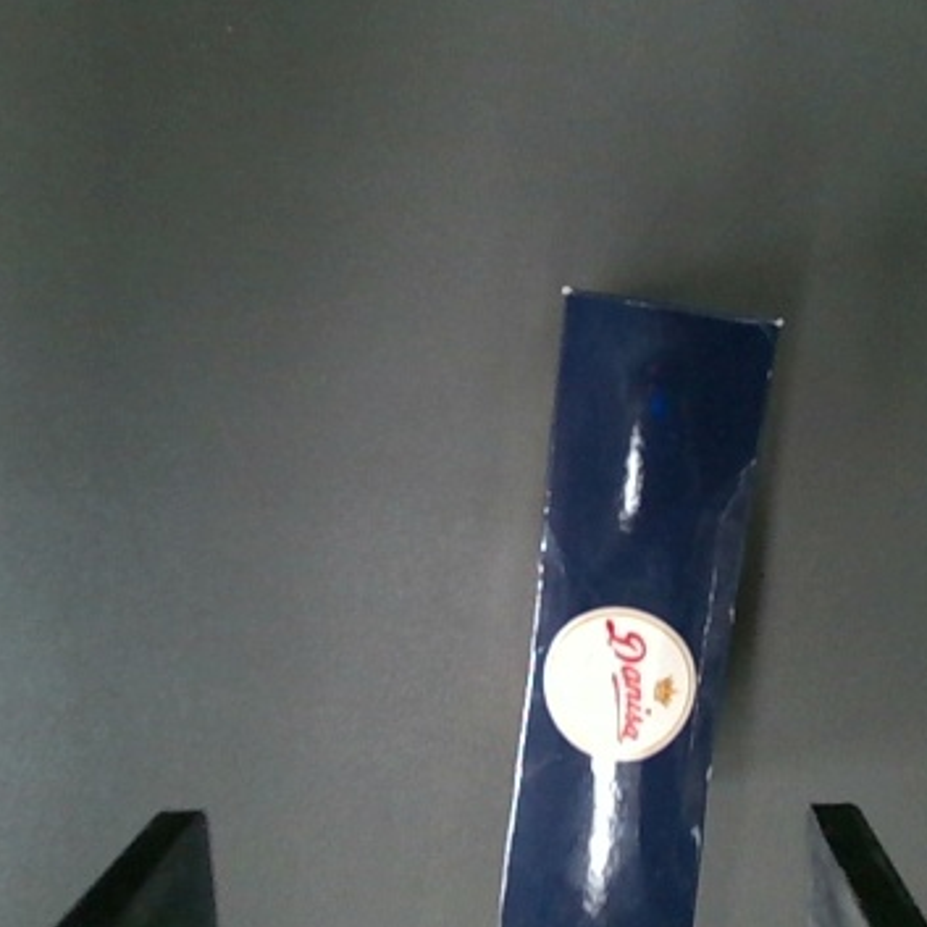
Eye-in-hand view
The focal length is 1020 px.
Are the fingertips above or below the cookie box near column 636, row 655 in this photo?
below
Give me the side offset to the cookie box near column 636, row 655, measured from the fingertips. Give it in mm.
right by 24
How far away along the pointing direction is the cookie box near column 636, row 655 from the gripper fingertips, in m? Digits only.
0.034
